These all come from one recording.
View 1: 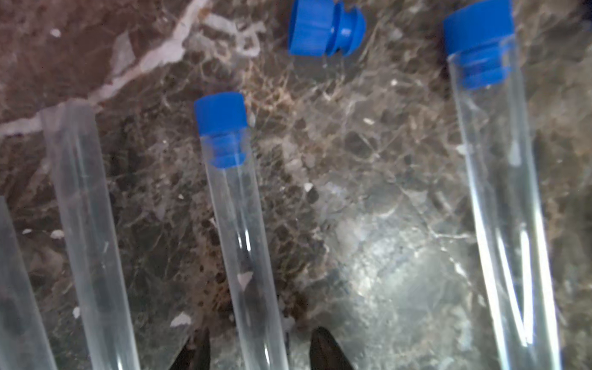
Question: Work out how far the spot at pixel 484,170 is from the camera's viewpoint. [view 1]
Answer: I'd say 10.1 cm.

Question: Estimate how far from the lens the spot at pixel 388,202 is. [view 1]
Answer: That's 10.2 cm.

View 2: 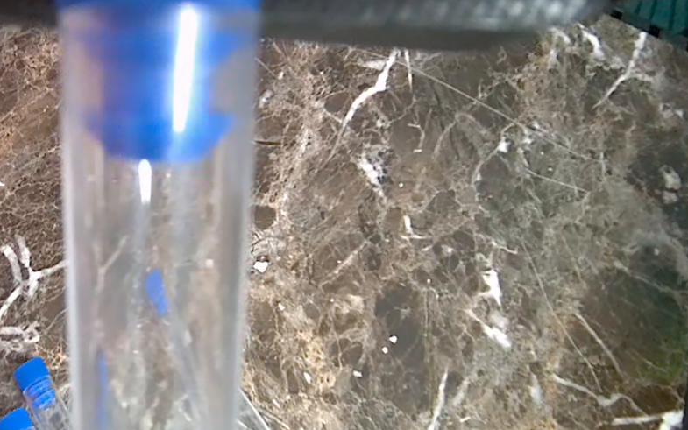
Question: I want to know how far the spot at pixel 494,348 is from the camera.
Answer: It's roughly 36.5 cm from the lens.

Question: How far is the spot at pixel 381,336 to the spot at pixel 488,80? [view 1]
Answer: Best guess: 8.3 cm.

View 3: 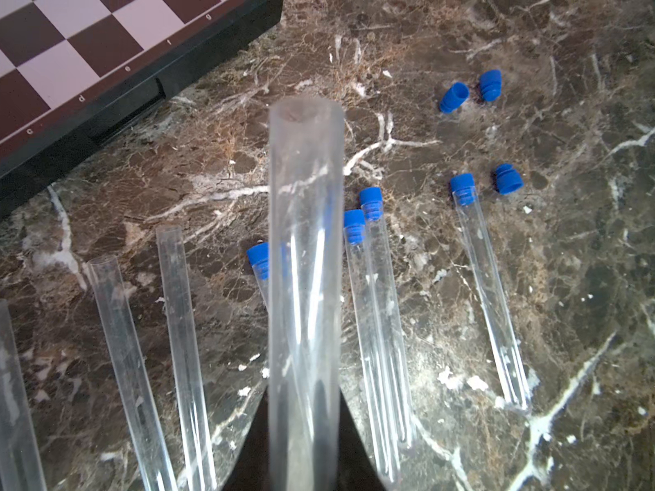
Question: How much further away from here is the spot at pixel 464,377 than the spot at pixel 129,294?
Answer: About 4.9 cm.

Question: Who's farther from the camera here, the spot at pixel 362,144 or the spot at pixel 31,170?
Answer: The spot at pixel 362,144 is further.

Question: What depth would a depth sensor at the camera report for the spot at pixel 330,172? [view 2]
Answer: Somewhere near 38.1 cm.

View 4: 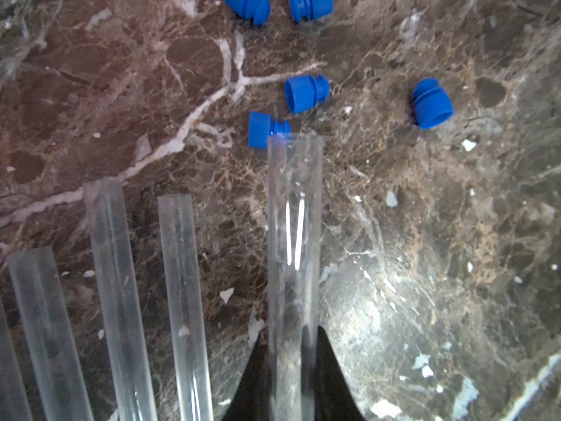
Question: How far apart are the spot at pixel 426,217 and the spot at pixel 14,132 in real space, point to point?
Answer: Roughly 22.0 cm in a straight line.

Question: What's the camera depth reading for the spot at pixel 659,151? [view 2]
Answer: Approximately 48.1 cm.

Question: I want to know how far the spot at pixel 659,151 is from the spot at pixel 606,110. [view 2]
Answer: Approximately 4.0 cm.

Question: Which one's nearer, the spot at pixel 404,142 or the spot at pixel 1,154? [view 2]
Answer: That would be the spot at pixel 1,154.

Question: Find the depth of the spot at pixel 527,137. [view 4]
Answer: 12.5 cm.

